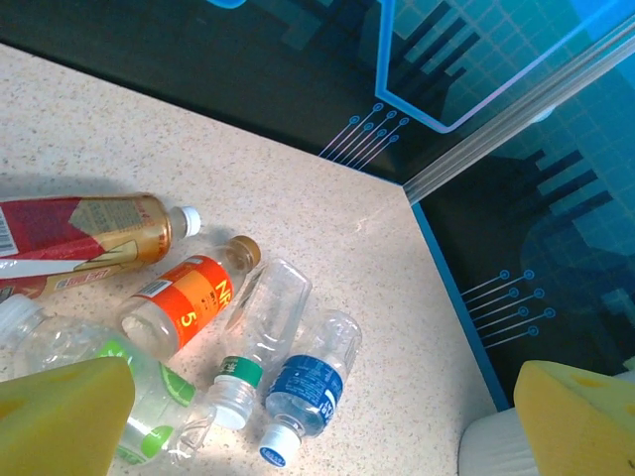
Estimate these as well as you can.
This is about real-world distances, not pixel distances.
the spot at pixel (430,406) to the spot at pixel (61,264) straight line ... 18.9 inches
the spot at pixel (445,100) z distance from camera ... 26.1 inches
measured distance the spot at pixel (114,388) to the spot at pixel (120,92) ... 18.1 inches
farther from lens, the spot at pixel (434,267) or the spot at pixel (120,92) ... The spot at pixel (434,267)
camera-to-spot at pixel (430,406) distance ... 21.0 inches
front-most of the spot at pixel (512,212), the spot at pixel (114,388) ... The spot at pixel (114,388)
